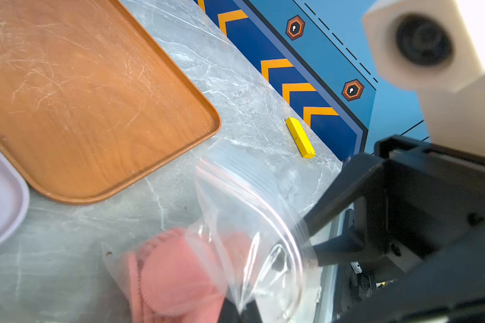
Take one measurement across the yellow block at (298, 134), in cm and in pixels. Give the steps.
Real size ≈ 9.4 cm
Opposite edges: (290, 117), (310, 158)
Apparent size = sqrt((310 - 290)^2 + (158 - 117)^2) = 46 px
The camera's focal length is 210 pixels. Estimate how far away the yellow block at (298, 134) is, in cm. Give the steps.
Distance from the camera = focal length * real size / apparent size = 210 * 9.4 / 46 = 42.9 cm
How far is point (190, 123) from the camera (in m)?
0.281
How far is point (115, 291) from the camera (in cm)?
15.2
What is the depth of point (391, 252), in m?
0.133
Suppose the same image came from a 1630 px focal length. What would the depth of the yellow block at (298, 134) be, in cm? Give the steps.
Distance from the camera = focal length * real size / apparent size = 1630 * 9.4 / 46 = 333.1 cm
